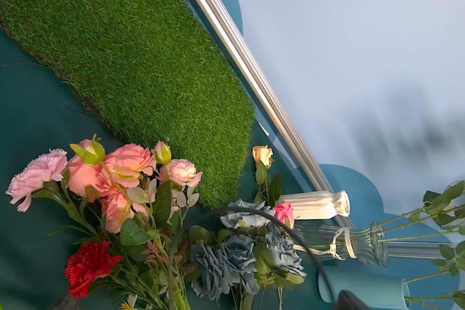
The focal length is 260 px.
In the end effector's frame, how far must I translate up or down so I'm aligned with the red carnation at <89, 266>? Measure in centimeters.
down: 15.4
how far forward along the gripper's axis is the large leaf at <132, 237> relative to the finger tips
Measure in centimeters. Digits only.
15.8
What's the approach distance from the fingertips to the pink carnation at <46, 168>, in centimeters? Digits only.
17.1
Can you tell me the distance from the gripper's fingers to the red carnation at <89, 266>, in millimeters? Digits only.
248
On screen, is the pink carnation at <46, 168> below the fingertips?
no
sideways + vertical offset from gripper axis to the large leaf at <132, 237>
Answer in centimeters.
left: 8.3 / down: 12.9
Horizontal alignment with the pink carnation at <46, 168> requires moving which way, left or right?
left
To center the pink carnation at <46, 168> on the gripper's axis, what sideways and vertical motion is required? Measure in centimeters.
left: 16.8 / down: 5.1
